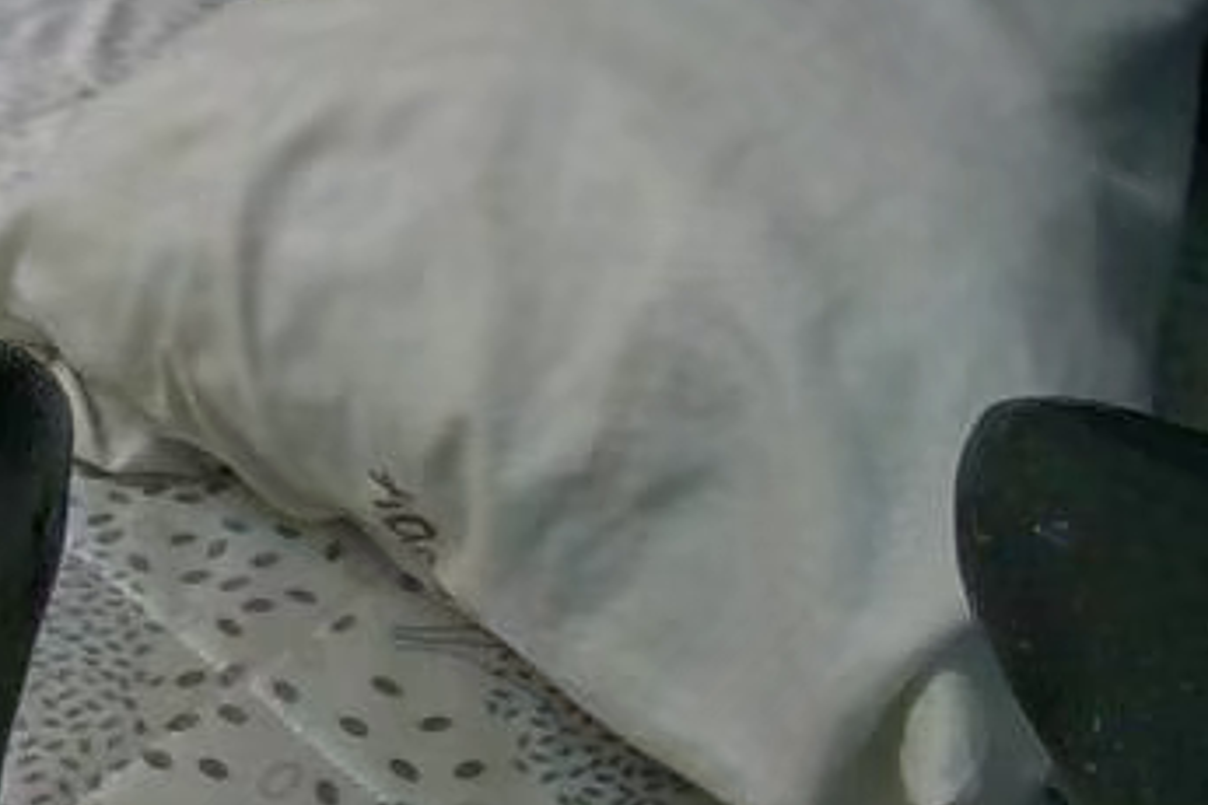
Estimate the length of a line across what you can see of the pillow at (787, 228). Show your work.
True span ≈ 28.7 cm
Endpoints: (160, 53), (1158, 333)
Apparent span = √((1158 - 160)² + (333 - 53)²) = 1037 px
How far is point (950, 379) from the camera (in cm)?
29.0
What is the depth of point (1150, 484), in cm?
8.2
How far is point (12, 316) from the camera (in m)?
0.439
